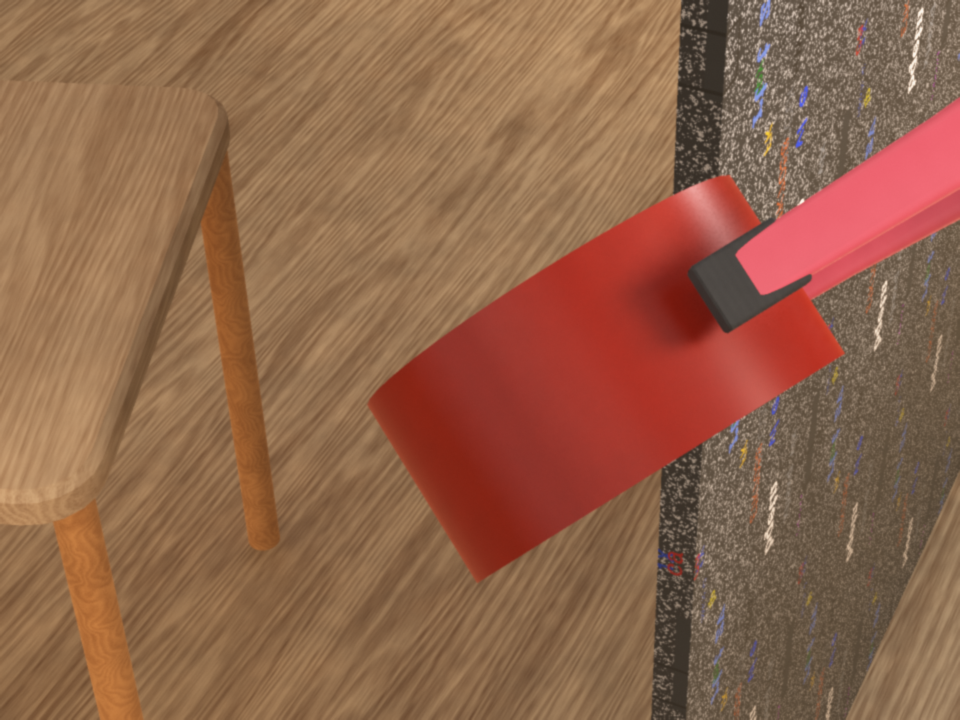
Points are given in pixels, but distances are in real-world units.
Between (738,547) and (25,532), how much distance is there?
2.974ft

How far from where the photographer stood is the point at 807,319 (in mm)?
444

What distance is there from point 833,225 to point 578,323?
56mm

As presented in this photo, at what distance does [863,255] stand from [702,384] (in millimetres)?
124

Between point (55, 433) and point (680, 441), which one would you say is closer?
point (680, 441)

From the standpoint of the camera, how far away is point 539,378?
16.58 inches

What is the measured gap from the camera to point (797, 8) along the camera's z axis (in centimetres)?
89.3

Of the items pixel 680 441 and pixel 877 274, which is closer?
pixel 680 441

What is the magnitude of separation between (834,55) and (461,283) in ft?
3.612

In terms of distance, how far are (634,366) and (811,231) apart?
0.046 metres

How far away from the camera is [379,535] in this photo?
1795mm

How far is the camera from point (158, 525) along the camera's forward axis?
1812 mm

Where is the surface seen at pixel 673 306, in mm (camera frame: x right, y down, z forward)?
(40, -11, 423)

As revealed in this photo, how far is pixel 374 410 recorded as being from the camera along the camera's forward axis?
18.08 inches

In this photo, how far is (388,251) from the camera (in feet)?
6.900

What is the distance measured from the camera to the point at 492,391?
42.5cm

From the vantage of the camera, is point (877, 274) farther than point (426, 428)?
Yes

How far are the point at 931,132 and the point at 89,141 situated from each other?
1.121 metres

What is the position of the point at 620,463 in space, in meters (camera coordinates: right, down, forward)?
(0.029, 0.021, 0.418)

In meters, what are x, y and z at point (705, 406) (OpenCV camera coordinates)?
(0.047, 0.010, 0.419)

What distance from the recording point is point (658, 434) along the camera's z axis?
1.369 feet
